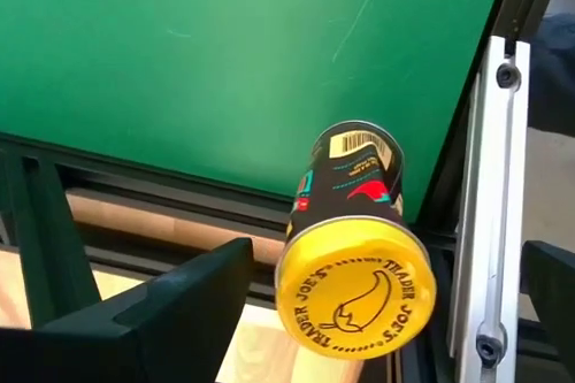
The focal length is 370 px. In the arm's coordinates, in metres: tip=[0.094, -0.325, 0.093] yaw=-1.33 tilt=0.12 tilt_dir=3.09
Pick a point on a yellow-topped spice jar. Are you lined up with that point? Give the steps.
Yellow-topped spice jar: pixel (352, 250)
Where the gripper would land: (375, 255)
Offset right in the picture ≈ -0.006 m
Offset up in the picture ≈ 0.008 m
Picture right, in the arm's axes = (cos(yaw), sin(yaw)) = (cos(-1.33), sin(-1.33)) = (0.238, -0.971)
Picture up, in the arm's axes = (-sin(yaw), cos(yaw)) = (0.971, 0.238)
Move = offset right × picture right + offset up × picture up = -0.006 × (0.238, -0.971) + 0.008 × (0.971, 0.238) = (0.006, 0.008) m
Target = tip + move = (0.094, -0.325) + (0.006, 0.008) = (0.100, -0.317) m
Length of the move = √(0.006² + 0.008²) = 0.010 m
Lined up (within 0.02 m)? 0.010 < 0.02, so yes
